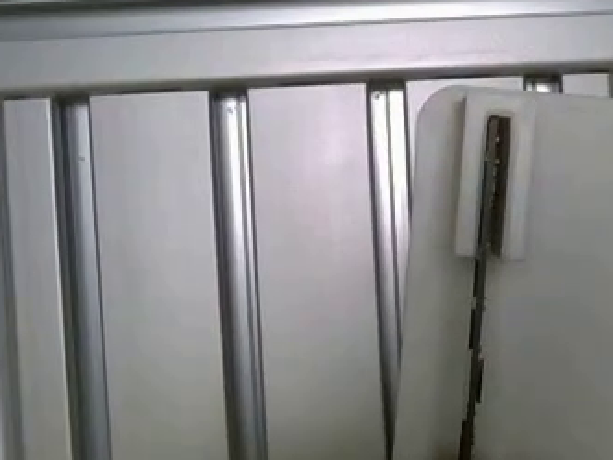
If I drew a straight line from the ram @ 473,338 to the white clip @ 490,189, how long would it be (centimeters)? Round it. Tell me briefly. About 4 cm.
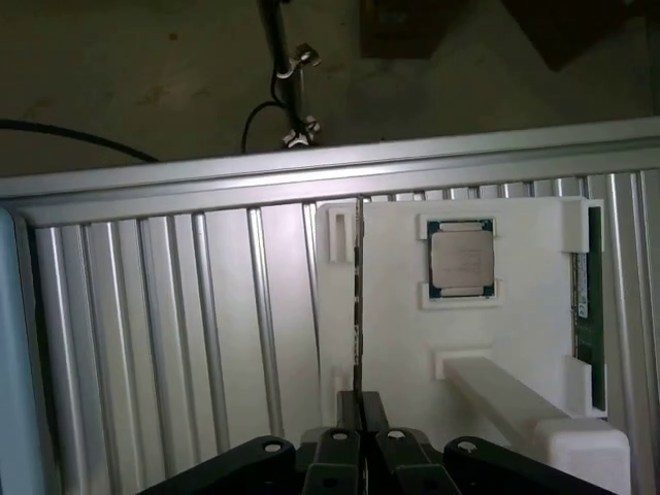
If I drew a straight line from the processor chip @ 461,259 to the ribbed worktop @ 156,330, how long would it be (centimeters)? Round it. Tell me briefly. About 22 cm.
